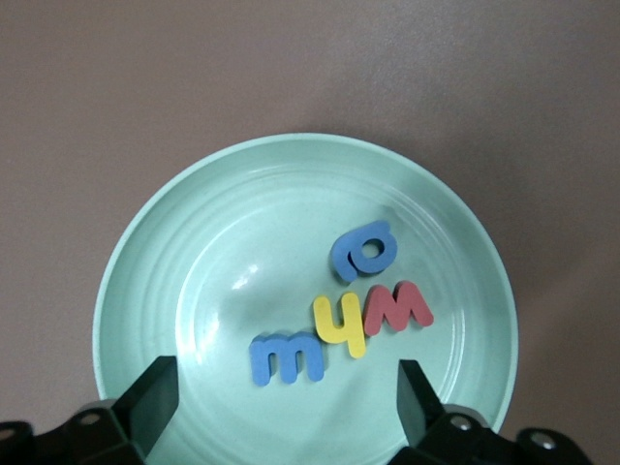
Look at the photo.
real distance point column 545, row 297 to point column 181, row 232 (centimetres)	19.5
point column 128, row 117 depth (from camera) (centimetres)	19.7
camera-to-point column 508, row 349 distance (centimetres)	17.7
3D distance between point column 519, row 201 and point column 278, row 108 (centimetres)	13.7
